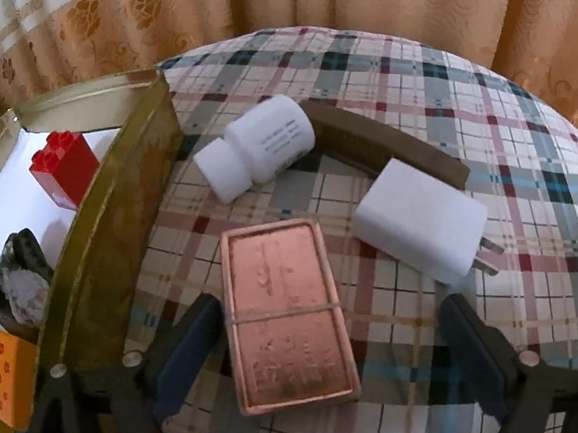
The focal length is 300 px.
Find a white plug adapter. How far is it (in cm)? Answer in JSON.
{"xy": [421, 219], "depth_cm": 11.5}
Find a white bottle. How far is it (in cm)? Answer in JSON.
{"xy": [260, 148], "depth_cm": 12.9}
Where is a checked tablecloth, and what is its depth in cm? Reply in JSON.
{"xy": [506, 158], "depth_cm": 16.2}
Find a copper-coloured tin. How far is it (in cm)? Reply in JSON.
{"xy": [287, 319], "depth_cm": 9.6}
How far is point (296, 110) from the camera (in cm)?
13.4
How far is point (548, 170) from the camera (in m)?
0.155
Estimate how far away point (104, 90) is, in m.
0.149
